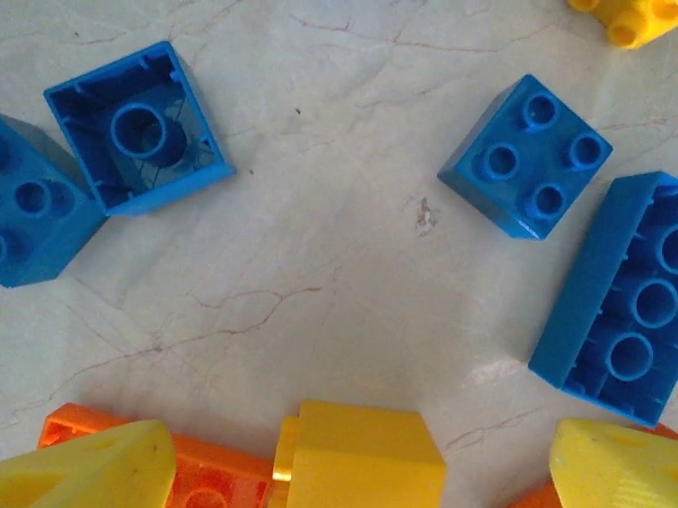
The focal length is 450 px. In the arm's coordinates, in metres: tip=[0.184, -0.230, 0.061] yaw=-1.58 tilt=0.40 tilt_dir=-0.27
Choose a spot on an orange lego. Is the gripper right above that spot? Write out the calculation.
Orange lego: at (216, 502)
Spot straight below the gripper: (344, 377)
Error right in the image ~ -0.039 m
Error up in the image ~ -0.035 m
Image right, in the arm's axes = (cos(yaw), sin(yaw)) = (cos(-1.58), sin(-1.58)) = (-0.009, -1.000)
Image up, in the arm's axes = (-sin(yaw), cos(yaw)) = (1.000, -0.009)
Move = error right * image right + error up * image up = -0.039 * (-0.009, -1.000) + (-0.035) * (1.000, -0.009) = (-0.035, 0.039) m
Goal = tip + move = (0.184, -0.230) + (-0.035, 0.039) = (0.149, -0.191) m
Distance to move = sqrt((-0.035)**2 + 0.039**2) = 0.052 m
Lined up (within 0.02 m)? 0.052 >= 0.02, so no
